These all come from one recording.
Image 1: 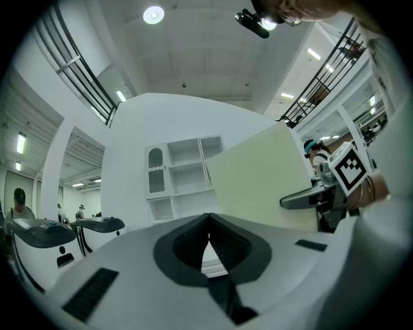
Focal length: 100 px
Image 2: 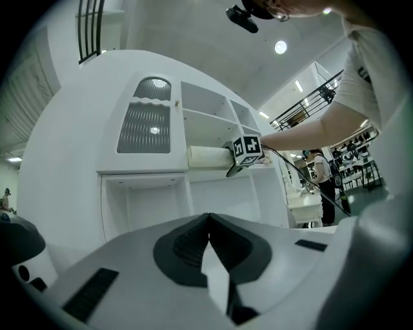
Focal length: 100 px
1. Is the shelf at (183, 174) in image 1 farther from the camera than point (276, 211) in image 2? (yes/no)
Yes
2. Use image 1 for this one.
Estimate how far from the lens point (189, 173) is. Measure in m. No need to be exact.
1.2 meters
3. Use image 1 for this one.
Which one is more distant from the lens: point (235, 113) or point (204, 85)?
Point (204, 85)
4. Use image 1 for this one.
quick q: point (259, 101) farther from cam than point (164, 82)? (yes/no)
Yes
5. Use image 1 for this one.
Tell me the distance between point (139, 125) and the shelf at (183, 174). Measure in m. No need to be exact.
1.2 meters
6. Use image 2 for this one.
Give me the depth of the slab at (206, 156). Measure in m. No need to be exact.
0.3 meters
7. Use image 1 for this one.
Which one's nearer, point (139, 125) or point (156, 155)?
Point (156, 155)
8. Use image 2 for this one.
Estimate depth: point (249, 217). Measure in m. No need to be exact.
0.7 meters
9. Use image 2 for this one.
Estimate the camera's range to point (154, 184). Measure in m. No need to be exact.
0.4 meters
